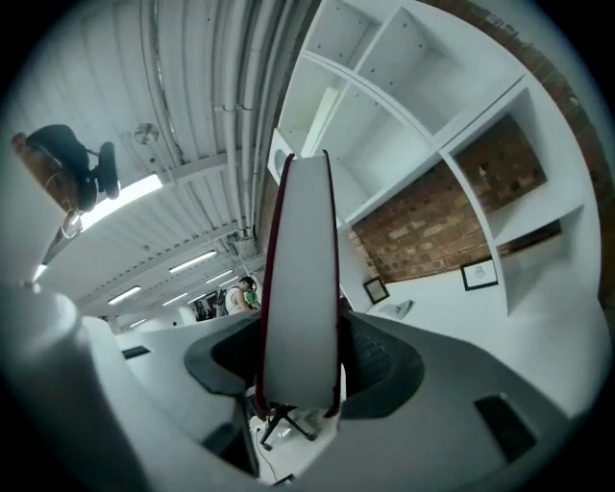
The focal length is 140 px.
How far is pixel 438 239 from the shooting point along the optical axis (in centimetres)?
53.9

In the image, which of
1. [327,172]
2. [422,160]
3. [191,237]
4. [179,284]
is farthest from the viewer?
[179,284]

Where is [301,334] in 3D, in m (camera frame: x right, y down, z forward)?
(-0.003, 0.053, 0.076)

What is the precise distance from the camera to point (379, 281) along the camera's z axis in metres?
0.83

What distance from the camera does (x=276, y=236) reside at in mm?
95

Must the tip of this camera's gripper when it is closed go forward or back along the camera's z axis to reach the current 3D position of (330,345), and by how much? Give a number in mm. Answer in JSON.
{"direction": "back", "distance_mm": 34}

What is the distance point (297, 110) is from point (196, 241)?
3.39 m

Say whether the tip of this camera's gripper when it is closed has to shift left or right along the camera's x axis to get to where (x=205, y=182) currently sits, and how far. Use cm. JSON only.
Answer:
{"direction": "left", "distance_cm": 147.1}

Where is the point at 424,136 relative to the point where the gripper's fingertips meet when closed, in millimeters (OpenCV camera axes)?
(285, -303, 135)

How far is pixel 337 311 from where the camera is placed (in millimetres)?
80

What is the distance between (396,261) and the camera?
786mm

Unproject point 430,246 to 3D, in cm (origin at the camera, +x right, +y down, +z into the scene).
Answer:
(60.2, 1.8, 58.6)

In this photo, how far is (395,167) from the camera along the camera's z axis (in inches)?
20.80

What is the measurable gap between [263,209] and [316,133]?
6.966ft

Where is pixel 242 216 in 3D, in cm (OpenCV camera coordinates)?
(-124.3, -51.1, 268.4)

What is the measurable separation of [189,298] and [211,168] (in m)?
5.00

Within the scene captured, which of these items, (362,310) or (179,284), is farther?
(179,284)

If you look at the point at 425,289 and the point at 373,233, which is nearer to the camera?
the point at 425,289

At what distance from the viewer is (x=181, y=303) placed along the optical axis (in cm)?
406.0

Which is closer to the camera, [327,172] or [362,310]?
[327,172]

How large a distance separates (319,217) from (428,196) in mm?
695

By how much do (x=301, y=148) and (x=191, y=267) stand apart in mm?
4749

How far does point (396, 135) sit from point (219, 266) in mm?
5177

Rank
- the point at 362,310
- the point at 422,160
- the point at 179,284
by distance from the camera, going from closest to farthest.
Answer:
the point at 422,160 < the point at 362,310 < the point at 179,284

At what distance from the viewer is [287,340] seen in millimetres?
74

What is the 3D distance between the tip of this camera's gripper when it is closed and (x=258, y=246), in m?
4.28

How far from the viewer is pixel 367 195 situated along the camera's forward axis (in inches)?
27.85
